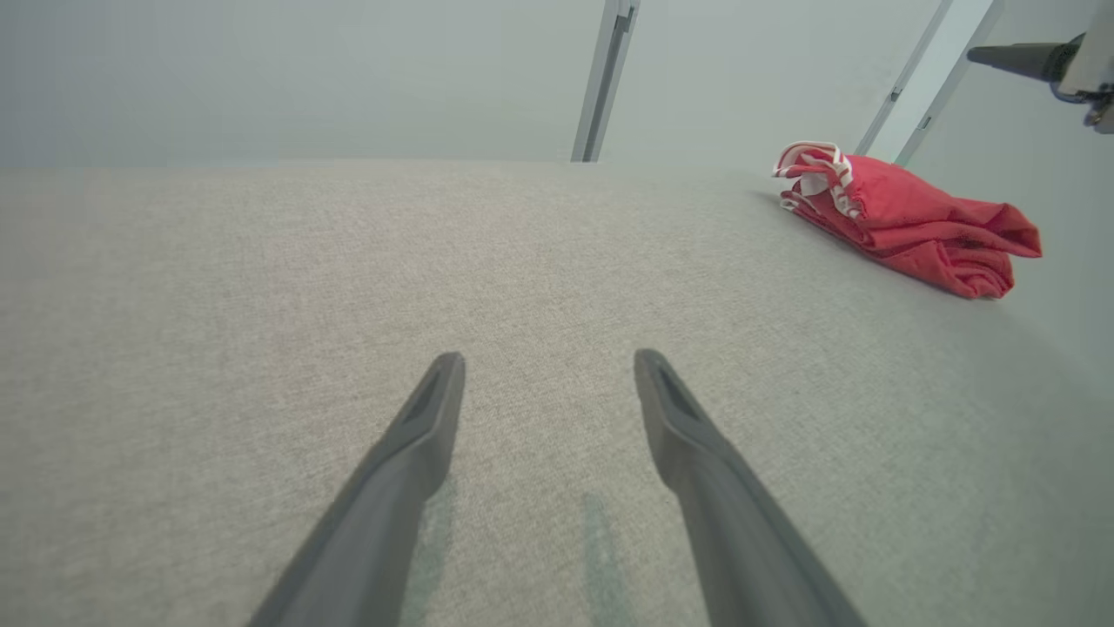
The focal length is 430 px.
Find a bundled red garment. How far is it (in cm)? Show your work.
Position in the image: (937, 236)
Edge pixels: (795, 185), (1008, 258)
Size in pixels = sqrt((1008 - 795)^2 + (258 - 185)^2) = 225 px
True size ≈ 18.9 cm
Depth = focal length * true size / size in pixels = 430 * 18.9 / 225 = 36.1 cm
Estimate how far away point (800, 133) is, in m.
1.044
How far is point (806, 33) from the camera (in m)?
0.836
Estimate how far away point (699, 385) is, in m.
0.186
